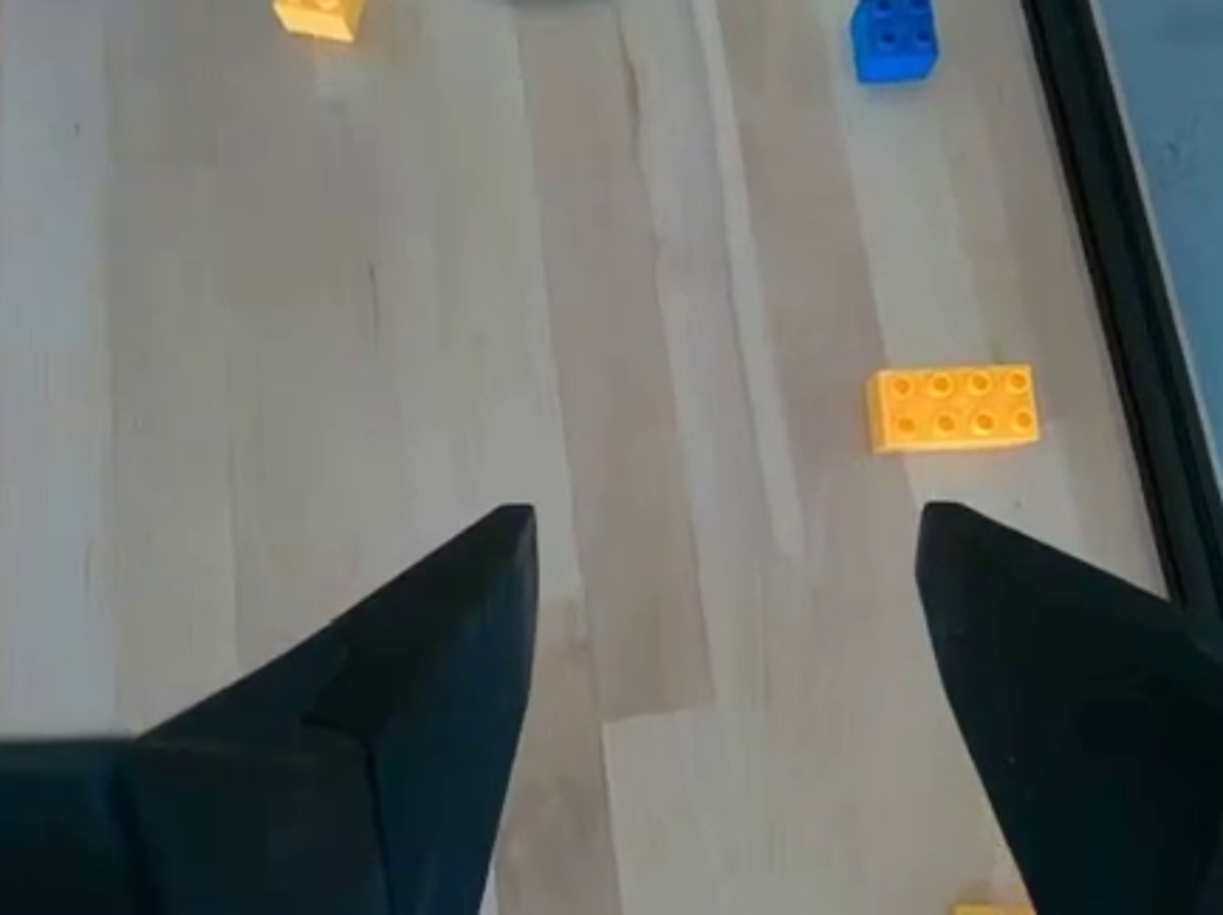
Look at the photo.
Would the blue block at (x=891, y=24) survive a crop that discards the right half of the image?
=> no
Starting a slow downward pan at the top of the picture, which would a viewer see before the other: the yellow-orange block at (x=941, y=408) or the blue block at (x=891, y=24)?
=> the blue block
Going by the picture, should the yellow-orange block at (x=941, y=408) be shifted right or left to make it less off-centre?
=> left
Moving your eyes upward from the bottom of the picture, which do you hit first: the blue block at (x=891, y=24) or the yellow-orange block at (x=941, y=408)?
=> the yellow-orange block
